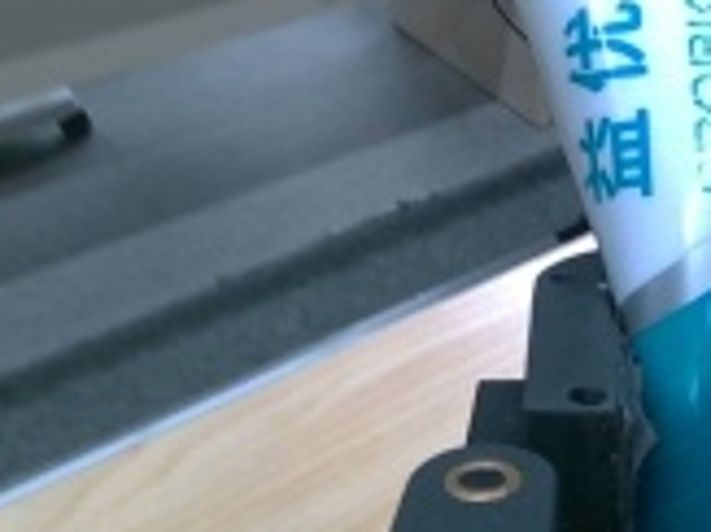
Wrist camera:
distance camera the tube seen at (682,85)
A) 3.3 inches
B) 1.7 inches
A

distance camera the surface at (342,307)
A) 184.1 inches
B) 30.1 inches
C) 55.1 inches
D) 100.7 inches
C

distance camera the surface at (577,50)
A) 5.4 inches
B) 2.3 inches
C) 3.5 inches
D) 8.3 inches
C

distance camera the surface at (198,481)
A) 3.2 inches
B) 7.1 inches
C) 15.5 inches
C

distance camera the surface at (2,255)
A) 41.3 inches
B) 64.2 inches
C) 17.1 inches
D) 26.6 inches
B

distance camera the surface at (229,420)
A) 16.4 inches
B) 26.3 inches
A

